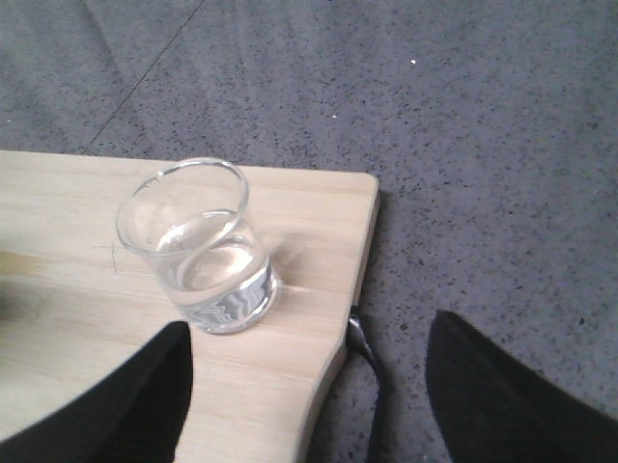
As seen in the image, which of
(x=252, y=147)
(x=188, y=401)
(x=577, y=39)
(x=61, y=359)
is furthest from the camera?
(x=577, y=39)

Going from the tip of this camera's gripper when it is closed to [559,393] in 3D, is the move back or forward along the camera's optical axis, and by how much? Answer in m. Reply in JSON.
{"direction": "back", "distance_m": 0.039}

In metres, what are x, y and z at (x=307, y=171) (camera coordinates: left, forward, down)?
(0.003, 0.262, -0.028)

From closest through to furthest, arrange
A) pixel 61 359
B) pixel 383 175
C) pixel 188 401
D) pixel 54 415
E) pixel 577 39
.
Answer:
pixel 54 415, pixel 188 401, pixel 61 359, pixel 383 175, pixel 577 39

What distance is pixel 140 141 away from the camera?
339mm

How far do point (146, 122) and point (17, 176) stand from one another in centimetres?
9.4

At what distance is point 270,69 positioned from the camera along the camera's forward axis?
15.01 inches

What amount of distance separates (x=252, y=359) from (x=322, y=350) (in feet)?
0.092

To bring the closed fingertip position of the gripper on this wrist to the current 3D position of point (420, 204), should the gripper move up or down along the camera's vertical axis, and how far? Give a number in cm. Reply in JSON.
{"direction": "up", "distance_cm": 4.1}

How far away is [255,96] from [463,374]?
301 millimetres

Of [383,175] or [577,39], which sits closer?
[383,175]

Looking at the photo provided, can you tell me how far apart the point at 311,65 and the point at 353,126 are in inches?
3.63

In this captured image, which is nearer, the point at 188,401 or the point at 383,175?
the point at 188,401

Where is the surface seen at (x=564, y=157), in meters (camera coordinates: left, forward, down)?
(-0.140, 0.266, -0.035)

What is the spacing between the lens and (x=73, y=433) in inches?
2.74

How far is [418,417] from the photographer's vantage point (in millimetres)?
182

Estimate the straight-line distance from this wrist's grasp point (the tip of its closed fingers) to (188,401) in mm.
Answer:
32

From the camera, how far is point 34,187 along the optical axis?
28.8cm

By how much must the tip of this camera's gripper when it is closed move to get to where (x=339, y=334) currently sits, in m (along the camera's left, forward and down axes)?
(-0.010, 0.074, 0.014)

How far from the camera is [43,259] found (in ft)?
0.803

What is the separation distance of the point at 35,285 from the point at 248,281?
0.121 m

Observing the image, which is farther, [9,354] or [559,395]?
[9,354]

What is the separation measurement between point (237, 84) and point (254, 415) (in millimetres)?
271

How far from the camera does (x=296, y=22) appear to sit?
17.00 inches

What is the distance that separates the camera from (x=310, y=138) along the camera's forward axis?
1.024 ft

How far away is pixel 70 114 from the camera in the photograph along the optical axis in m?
0.378

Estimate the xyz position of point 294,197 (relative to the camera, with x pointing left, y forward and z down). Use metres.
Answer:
(0.010, 0.249, -0.013)
